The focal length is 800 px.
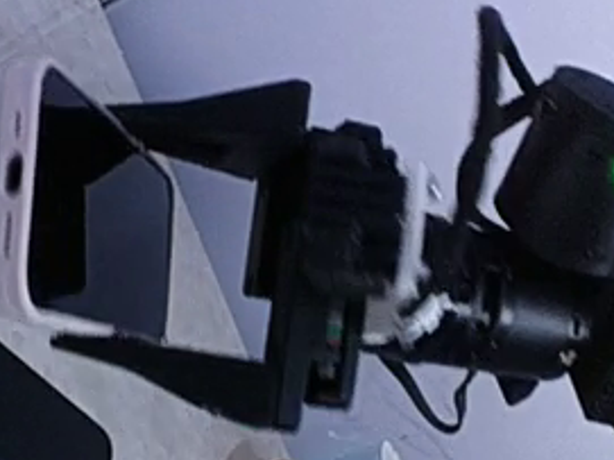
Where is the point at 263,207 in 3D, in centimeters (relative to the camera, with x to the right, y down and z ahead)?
(-1.6, -0.9, 30.8)

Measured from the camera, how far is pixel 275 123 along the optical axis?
0.907 feet

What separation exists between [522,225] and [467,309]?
0.04 m

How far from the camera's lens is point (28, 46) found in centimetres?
57.9

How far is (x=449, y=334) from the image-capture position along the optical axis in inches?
12.00

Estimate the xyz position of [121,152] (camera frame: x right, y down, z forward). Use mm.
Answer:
(-60, -26, 255)

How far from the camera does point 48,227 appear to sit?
208 millimetres

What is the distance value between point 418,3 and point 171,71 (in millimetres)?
271

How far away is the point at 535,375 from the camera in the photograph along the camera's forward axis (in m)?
0.33

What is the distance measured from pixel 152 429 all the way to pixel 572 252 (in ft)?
1.07

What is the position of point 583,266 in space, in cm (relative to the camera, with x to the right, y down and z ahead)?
(10.6, 1.2, 29.5)

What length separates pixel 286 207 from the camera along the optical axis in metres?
0.30

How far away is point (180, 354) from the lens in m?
0.26

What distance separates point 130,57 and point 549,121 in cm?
65.4

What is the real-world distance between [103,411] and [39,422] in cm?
8.2

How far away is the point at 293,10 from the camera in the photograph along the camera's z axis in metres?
0.82

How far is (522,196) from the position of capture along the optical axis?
297 millimetres
